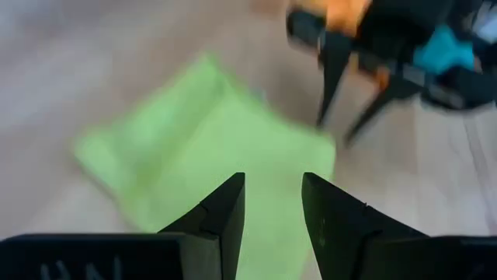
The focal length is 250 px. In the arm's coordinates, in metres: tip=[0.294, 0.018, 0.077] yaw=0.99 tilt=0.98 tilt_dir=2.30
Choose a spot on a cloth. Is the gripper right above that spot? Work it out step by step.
Cloth: pixel (272, 178)
Where the gripper would land: (219, 234)
Gap right in the picture ≈ 0.042 m
Gap up in the picture ≈ 0.050 m
Picture right, in the arm's axes = (cos(yaw), sin(yaw)) = (cos(0.99), sin(0.99)) = (0.549, 0.836)
Picture up, in the arm's axes = (-sin(yaw), cos(yaw)) = (-0.836, 0.549)
Move = gap right × picture right + gap up × picture up = 0.042 × (0.549, 0.836) + 0.050 × (-0.836, 0.549) = (-0.019, 0.063) m
Target = tip + move = (0.294, 0.018) + (-0.019, 0.063) = (0.275, 0.081) m
Length of the move = √((-0.019)² + 0.063²) = 0.066 m
Lined up (within 0.02 m)? 0.066 ≥ 0.02, so no
